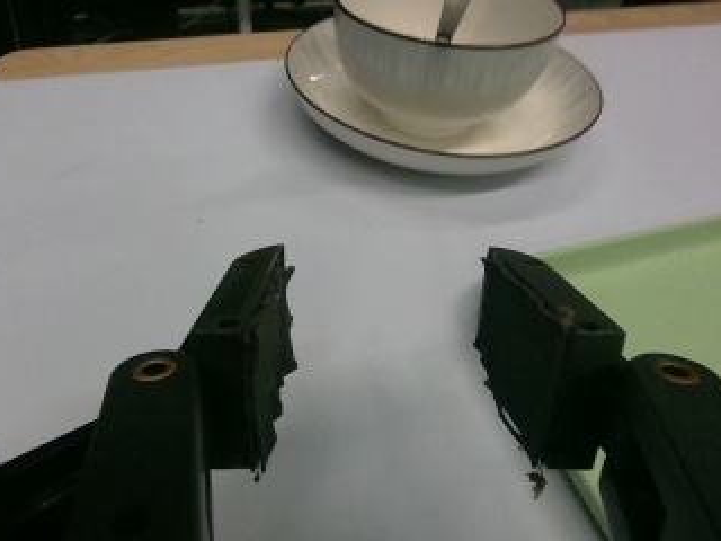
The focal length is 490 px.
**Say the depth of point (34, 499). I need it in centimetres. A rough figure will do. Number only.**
6

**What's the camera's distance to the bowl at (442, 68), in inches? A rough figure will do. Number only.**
8

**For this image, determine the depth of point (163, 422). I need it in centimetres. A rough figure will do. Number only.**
6

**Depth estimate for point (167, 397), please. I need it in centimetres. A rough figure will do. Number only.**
6

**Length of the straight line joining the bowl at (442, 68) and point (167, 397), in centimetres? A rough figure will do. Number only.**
19

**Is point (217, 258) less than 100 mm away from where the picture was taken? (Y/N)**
N

